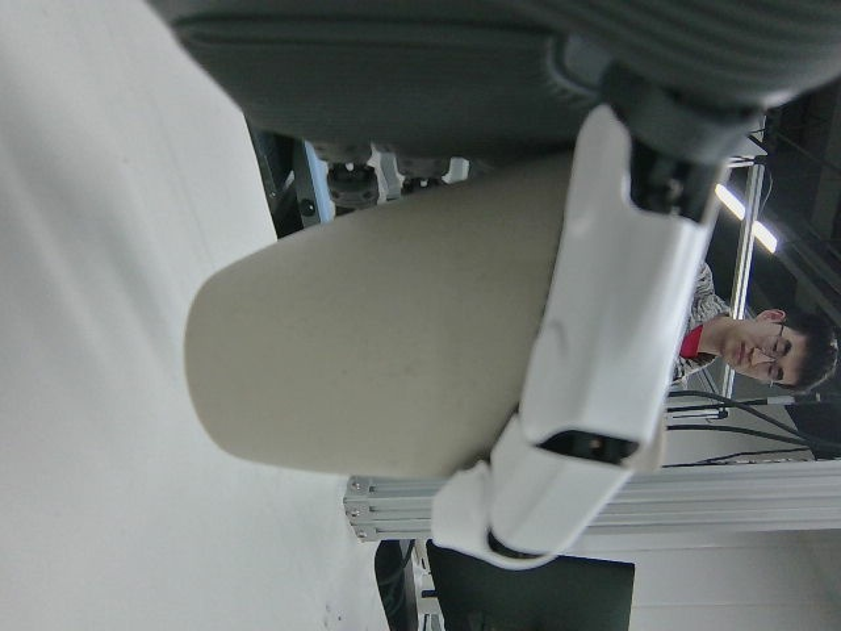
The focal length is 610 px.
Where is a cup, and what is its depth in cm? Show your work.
Pixel: (369, 354)
Edges: (362, 212), (439, 477)
Size in pixels = √((439 − 362)² + (477 − 212)²) = 276 px
True size ≈ 5.7 cm
Depth = focal length × true size / size in pixels = 610 × 5.7 / 276 = 12.6 cm
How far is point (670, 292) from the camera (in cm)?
8.2
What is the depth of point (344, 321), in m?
0.12
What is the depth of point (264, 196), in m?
0.49
